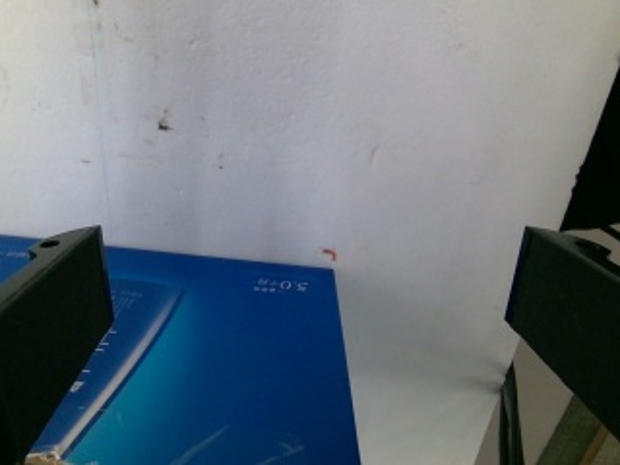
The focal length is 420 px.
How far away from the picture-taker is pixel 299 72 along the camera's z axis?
242mm

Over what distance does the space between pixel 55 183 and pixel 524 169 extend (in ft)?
0.977

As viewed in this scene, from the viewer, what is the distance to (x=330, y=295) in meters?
0.255

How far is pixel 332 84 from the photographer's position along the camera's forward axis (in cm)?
24.6

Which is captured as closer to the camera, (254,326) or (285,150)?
(254,326)

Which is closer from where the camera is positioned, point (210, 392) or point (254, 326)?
point (210, 392)

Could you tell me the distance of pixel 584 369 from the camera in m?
0.082

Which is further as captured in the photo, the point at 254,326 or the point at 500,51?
the point at 500,51

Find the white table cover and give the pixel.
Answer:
[326,126]

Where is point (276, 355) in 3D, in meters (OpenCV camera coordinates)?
(-0.016, 0.058, 0.197)

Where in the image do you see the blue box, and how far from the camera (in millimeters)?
(237, 378), 179 millimeters

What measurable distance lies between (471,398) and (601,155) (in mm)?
194

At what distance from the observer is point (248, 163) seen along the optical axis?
0.858ft

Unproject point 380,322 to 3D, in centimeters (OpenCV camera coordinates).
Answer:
(5.0, 6.5, 30.8)

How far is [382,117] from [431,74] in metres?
0.035

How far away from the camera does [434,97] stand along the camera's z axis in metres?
0.251

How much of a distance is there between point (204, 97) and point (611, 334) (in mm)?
226

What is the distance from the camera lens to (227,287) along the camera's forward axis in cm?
24.8

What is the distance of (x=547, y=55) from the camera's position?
0.245 metres
